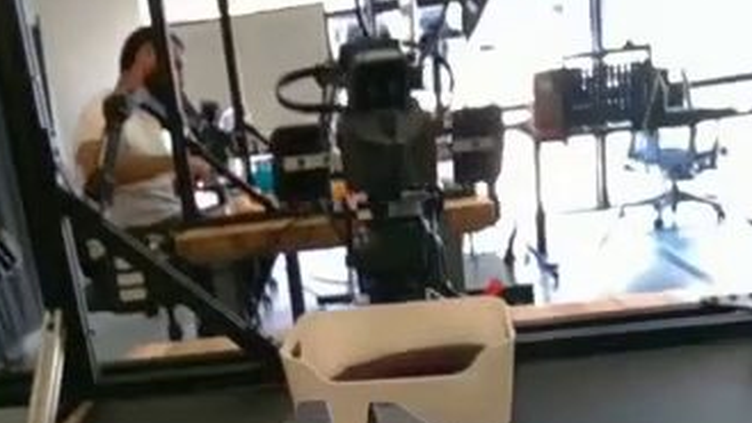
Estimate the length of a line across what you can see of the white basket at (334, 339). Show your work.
Real span: about 19.0 cm
Edges: (287, 374), (513, 365)
Span in pixels = sqrt((513 - 287)^2 + (374 - 365)^2) = 226 px
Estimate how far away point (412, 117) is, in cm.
57.1
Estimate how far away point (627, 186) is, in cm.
457.9
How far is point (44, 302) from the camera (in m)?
0.847
